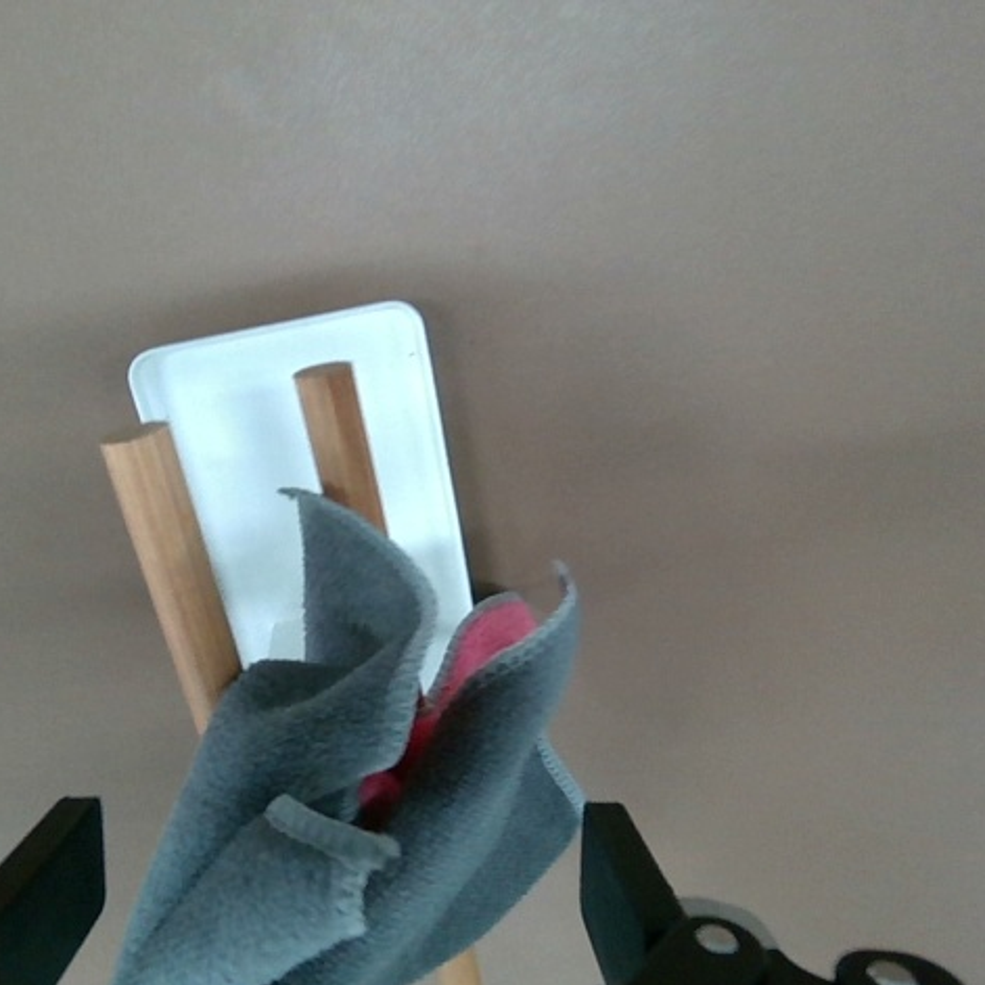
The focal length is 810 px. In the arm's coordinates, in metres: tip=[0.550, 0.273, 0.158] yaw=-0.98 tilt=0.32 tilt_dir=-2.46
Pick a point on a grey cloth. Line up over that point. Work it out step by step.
Grey cloth: pixel (272, 900)
Going straight down, the gripper lands at: (346, 817)
Offset right in the picture ≈ -0.014 m
Offset up in the picture ≈ -0.009 m
Picture right, in the arm's axes = (cos(yaw), sin(yaw)) = (cos(-0.98), sin(-0.98)) = (0.557, -0.830)
Picture up, in the arm's axes = (-sin(yaw), cos(yaw)) = (0.830, 0.557)
Move = offset right × picture right + offset up × picture up = -0.014 × (0.557, -0.830) + (-0.009) × (0.830, 0.557) = (-0.015, 0.007) m
Target = tip + move = (0.550, 0.273) + (-0.015, 0.007) = (0.535, 0.280) m
Distance to move = √((-0.015)² + 0.007²) = 0.017 m
Lined up to begin with (within 0.02 m)? 0.017 < 0.02, so yes
